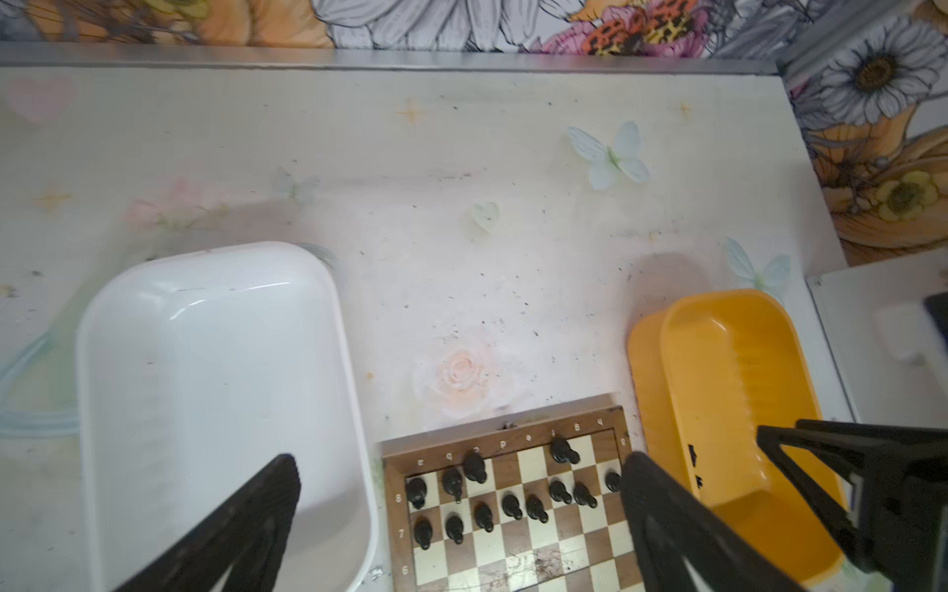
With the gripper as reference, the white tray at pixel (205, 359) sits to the left.
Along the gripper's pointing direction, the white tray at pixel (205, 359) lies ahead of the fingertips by 6.6 in.
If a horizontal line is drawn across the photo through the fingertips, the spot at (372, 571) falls below it.
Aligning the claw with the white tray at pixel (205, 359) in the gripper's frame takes 8.5 in to the left and 3.6 in down.
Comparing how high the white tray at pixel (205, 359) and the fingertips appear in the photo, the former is higher.
